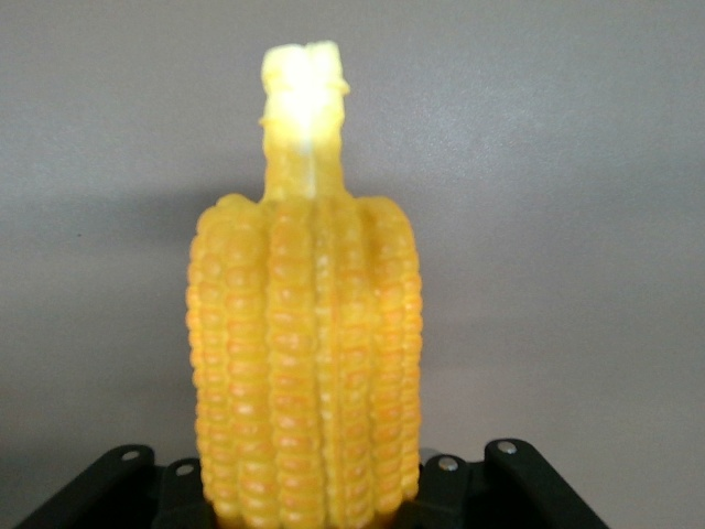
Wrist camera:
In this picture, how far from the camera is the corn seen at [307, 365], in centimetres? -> Approximately 9.4 cm.
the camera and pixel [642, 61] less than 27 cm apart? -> Yes.
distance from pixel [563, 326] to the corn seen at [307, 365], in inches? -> approx 7.5 in
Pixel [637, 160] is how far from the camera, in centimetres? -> Close to 21.5 cm.
